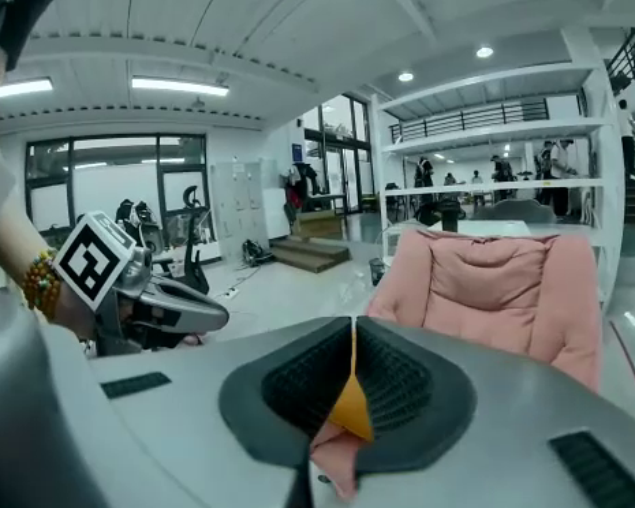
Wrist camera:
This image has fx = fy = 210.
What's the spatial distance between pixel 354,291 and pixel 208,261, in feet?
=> distance from pixel 354,291 to pixel 208,261 is roughly 10.8 feet
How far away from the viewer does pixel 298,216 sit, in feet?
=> From the viewpoint of this photo, pixel 298,216 is 13.2 feet away.
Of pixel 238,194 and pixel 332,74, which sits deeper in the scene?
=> Given pixel 238,194 and pixel 332,74, the farther one from the lens is pixel 238,194.
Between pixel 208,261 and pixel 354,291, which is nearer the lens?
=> When pixel 354,291 and pixel 208,261 are compared by distance to the camera, the closer is pixel 354,291.
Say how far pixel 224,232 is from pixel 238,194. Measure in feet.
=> Between pixel 224,232 and pixel 238,194, the distance is 2.6 feet.
